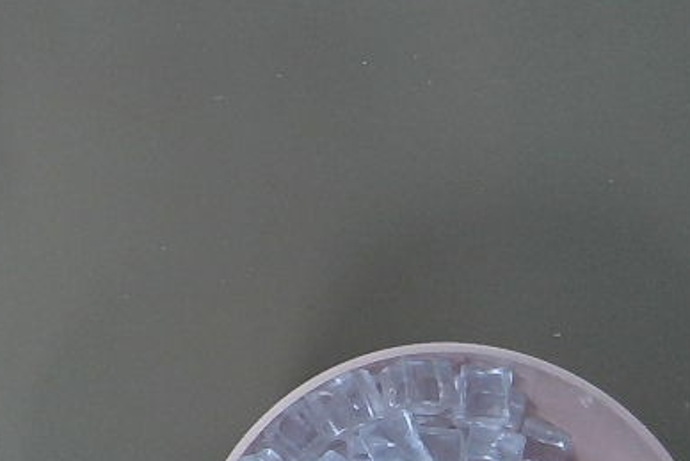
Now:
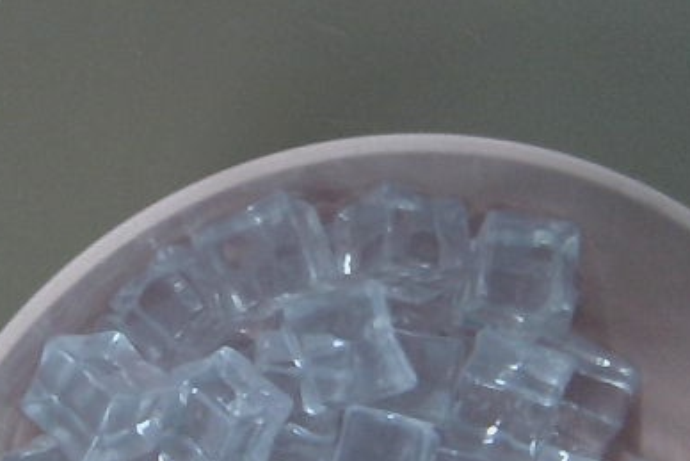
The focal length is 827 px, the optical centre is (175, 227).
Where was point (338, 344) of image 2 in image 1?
[390, 445]
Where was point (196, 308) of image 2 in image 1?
[309, 429]
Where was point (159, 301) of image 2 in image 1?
[289, 427]
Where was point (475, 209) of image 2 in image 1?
[455, 362]
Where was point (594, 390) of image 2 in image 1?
[547, 450]
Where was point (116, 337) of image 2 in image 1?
[269, 452]
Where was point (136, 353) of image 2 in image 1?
[281, 459]
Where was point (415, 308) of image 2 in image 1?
[431, 416]
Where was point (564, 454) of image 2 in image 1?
out of view
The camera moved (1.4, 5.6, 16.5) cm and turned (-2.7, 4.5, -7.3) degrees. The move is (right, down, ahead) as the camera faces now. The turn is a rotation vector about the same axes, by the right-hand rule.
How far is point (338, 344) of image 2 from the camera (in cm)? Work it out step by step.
Same point in image 1: (390, 445)
Lens distortion: small
With the camera's turn undone = (390, 445) rotated by (2.7, -4.5, 7.3) degrees = (294, 421)
Parallax in y = 421 - 344 = 77 px
Pixels from centre = 421 - 227 = 194 px
Depth = (focal length × move down - pixels from centre × move ahead) / parallax = (827 × 5.6 - 194 × 16.5) / 77 = (4631.2 - 3201) / 77 = 1430.2 / 77 = 18.6 cm
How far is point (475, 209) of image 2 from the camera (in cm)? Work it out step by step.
Same point in image 1: (455, 362)
Lens distortion: small
With the camera's turn undone = (455, 362) rotated by (2.7, -4.5, 7.3) degrees = (367, 349)
Parallax in y = 349 - 209 = 140 px
Pixels from centre = 349 - 227 = 122 px
Depth = (focal length × move down - pixels from centre × move ahead) / parallax = (827 × 5.6 - 122 × 16.5) / 140 = (4631.2 - 2013) / 140 = 2618.2 / 140 = 18.7 cm
